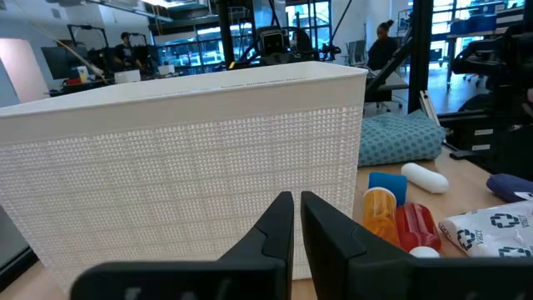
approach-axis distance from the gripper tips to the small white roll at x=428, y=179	29.9 centimeters
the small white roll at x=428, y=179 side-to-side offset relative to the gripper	right 24.9 centimeters
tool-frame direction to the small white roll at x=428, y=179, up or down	down
